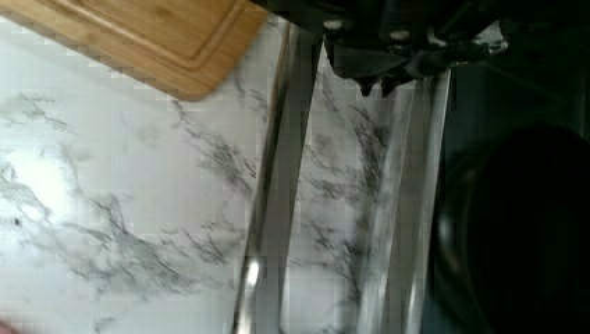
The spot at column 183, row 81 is 1.8 centimeters above the counter.
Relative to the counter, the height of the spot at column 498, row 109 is 3.1 centimeters.
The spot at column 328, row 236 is 0.0 centimeters above the counter.
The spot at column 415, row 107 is 4.6 centimeters above the counter.
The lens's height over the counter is 30.7 centimeters.
